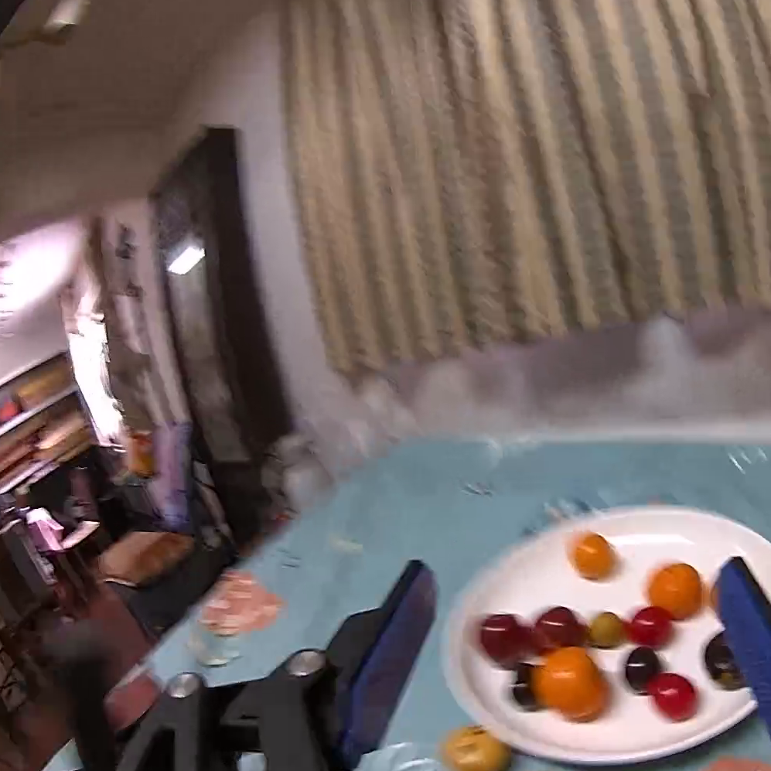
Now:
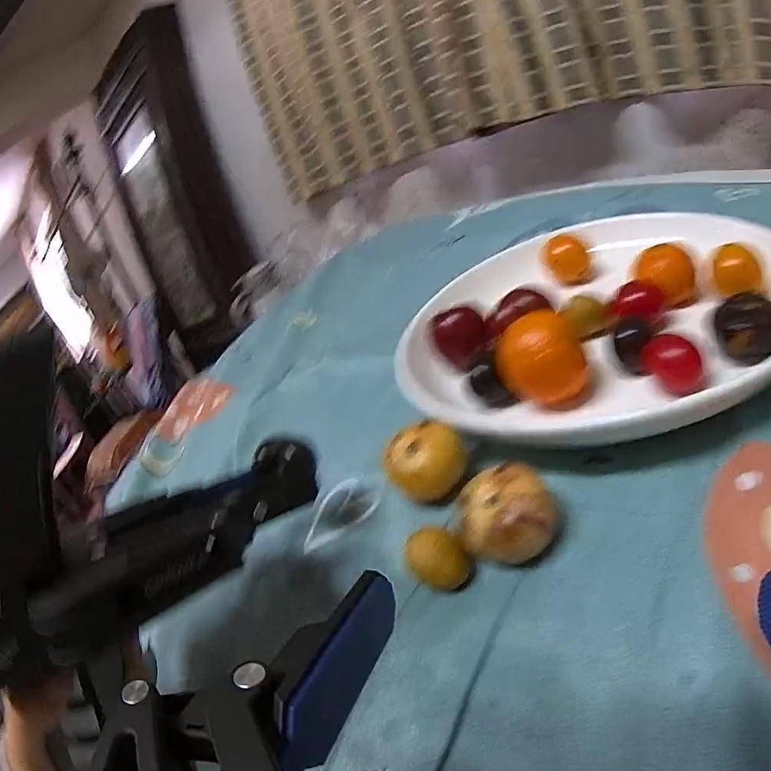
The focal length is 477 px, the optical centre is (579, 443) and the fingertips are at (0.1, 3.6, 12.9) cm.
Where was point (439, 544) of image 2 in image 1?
out of view
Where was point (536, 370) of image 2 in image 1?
[565, 700]
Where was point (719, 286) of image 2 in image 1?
[716, 611]
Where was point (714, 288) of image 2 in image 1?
[712, 611]
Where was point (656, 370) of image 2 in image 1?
[657, 698]
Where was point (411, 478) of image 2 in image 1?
[466, 766]
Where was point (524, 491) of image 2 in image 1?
out of view
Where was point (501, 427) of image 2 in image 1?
[537, 746]
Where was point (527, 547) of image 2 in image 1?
out of view
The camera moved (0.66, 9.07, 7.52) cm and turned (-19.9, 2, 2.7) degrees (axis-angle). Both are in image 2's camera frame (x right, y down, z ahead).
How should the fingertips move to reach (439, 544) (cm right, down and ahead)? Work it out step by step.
Match in image 1: out of view, so can't triangulate
Depth by eye ≈ 17.7 cm
Right of the camera ≈ -5.5 cm
Down from the camera ≈ 4.0 cm
Offset = (right, down, depth) − fingertips = (-5.5, 4.0, 17.7) − (0.1, 3.6, 12.9) = (-5.6, 0.4, 4.8) cm
Would closing now pinch that exact spot? no
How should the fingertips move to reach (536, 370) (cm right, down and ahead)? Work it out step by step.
Match in image 1: (565, 700)
Lens distortion: too large to triangulate
Depth by eye ≈ 21.8 cm
Right of the camera = (x − centre x) × depth ÷ focal length = (536 − 579) × 21.8 ÷ 477 = -2.0 cm
Down from the camera = (y − centre y) × depth ÷ focal length = (370 − 443) × 21.8 ÷ 477 = -3.3 cm
Offset = (right, down, depth) − fingertips = (-2.0, -3.3, 21.8) − (0.1, 3.6, 12.9) = (-2.1, -6.9, 8.9) cm
Would closing now pinch that exact spot? no
